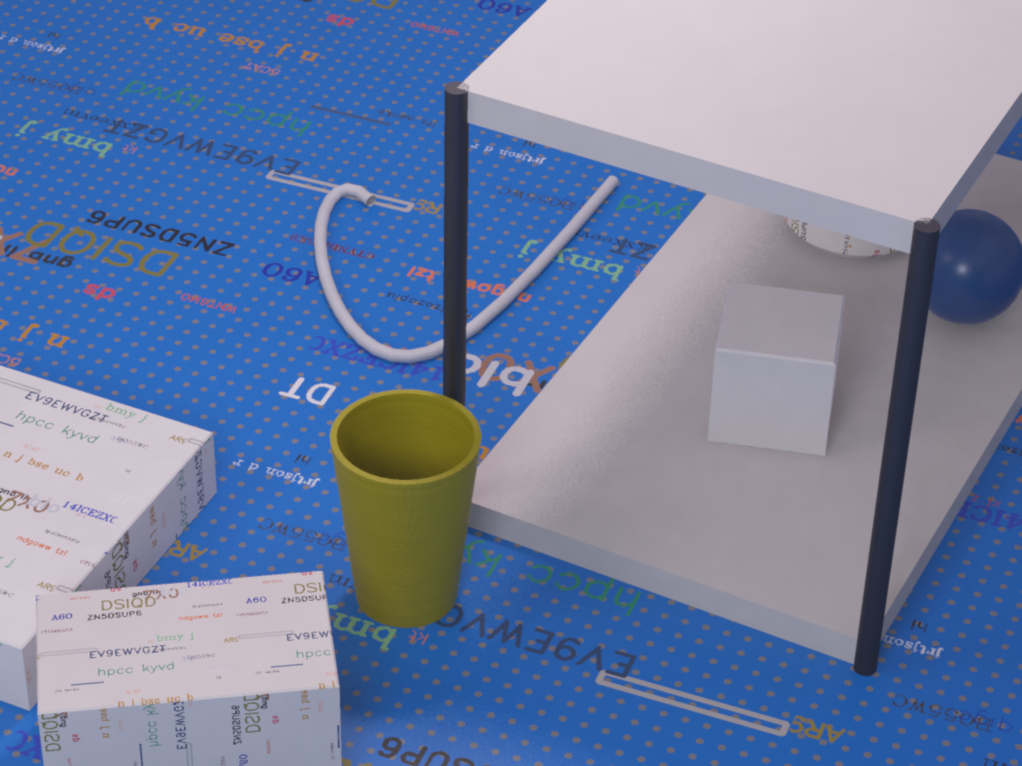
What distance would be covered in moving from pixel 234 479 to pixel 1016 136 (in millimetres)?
535

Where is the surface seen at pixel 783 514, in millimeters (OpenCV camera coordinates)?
(128, 62, 1254)

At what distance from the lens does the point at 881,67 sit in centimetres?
114.1

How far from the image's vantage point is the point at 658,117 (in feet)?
3.628

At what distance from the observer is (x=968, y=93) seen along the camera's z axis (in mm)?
1126

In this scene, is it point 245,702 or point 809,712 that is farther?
point 809,712

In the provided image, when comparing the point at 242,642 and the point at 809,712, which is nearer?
the point at 242,642

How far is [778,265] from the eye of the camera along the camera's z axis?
55.67 inches

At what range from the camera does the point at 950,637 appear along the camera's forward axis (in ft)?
3.977

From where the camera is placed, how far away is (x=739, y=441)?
129.1cm

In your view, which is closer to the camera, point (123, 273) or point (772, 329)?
point (772, 329)

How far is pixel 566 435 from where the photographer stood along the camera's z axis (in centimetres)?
129.7

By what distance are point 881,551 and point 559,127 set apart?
0.230 metres

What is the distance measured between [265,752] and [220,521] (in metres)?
0.193

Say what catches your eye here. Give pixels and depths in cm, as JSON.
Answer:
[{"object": "cup", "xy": [405, 516], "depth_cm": 115.8}]

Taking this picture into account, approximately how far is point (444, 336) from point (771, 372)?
167mm

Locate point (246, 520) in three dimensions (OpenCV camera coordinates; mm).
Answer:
(-126, 65, 1266)

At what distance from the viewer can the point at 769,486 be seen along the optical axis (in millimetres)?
1270
